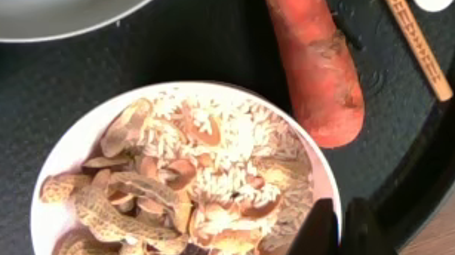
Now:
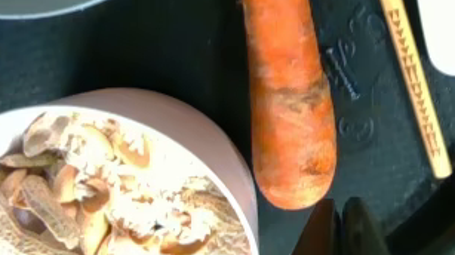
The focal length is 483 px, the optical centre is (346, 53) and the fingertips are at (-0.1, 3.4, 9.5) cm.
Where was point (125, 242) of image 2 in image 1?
[213, 208]
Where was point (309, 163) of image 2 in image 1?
[346, 99]
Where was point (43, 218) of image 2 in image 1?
[146, 194]
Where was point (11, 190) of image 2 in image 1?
[104, 184]
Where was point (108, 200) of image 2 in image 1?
[190, 178]
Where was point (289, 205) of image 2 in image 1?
[337, 141]
